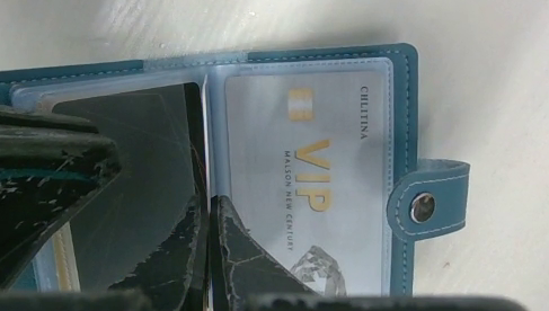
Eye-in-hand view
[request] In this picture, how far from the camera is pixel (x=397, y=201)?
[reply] 151 millimeters
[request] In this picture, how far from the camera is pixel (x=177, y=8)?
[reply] 172 millimeters
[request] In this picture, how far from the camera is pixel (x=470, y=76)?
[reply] 192 millimeters
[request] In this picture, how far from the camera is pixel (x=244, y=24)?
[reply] 177 millimeters
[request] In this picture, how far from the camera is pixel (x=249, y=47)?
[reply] 179 millimeters
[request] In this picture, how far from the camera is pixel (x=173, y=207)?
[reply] 174 millimeters
